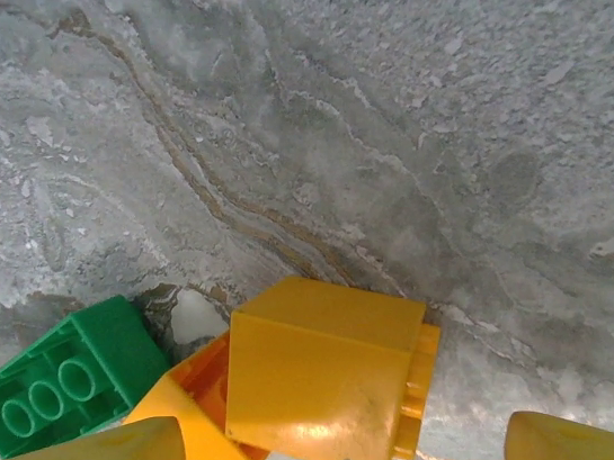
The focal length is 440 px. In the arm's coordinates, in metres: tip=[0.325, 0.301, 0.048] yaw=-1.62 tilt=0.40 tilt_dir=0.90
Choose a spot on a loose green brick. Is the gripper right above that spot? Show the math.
Loose green brick: pixel (63, 388)
Going straight down, the gripper lands at: (345, 436)
Offset right in the picture ≈ -0.088 m
Offset up in the picture ≈ -0.003 m
Picture right, in the arm's axes = (cos(yaw), sin(yaw)) = (cos(-1.62), sin(-1.62)) = (-0.049, -0.999)
Picture up, in the arm's axes = (-sin(yaw), cos(yaw)) = (0.999, -0.049)
Move = offset right × picture right + offset up × picture up = -0.088 × (-0.049, -0.999) + (-0.003) × (0.999, -0.049) = (0.001, 0.088) m
New position = tip + move = (0.325, 0.301) + (0.001, 0.088) = (0.326, 0.389) m
Length of the move = √(0.001² + 0.088²) = 0.088 m
Lined up (within 0.02 m)? 0.088 ≥ 0.02, so no
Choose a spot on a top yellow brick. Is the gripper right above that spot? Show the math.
Top yellow brick: pixel (322, 388)
Going straight down, the gripper lands at: (345, 436)
Offset right in the picture ≈ -0.005 m
Offset up in the picture ≈ 0.012 m
Picture right, in the arm's axes = (cos(yaw), sin(yaw)) = (cos(-1.62), sin(-1.62)) = (-0.049, -0.999)
Picture up, in the arm's axes = (-sin(yaw), cos(yaw)) = (0.999, -0.049)
Move = offset right × picture right + offset up × picture up = -0.005 × (-0.049, -0.999) + 0.012 × (0.999, -0.049) = (0.012, 0.004) m
New position = tip + move = (0.325, 0.301) + (0.012, 0.004) = (0.337, 0.305) m
Length of the move = √(0.012² + 0.004²) = 0.013 m
Lined up (within 0.02 m)? 0.013 < 0.02, so yes
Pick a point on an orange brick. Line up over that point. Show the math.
Orange brick: pixel (198, 440)
Going straight down, the gripper lands at: (345, 436)
Offset right in the picture ≈ -0.037 m
Offset up in the picture ≈ -0.006 m
Picture right, in the arm's axes = (cos(yaw), sin(yaw)) = (cos(-1.62), sin(-1.62)) = (-0.049, -0.999)
Picture up, in the arm's axes = (-sin(yaw), cos(yaw)) = (0.999, -0.049)
Move = offset right × picture right + offset up × picture up = -0.037 × (-0.049, -0.999) + (-0.006) × (0.999, -0.049) = (-0.004, 0.037) m
New position = tip + move = (0.325, 0.301) + (-0.004, 0.037) = (0.321, 0.338) m
Length of the move = √((-0.004)² + 0.037²) = 0.037 m
Lined up before moving (within 0.02 m)? 0.037 ≥ 0.02, so no
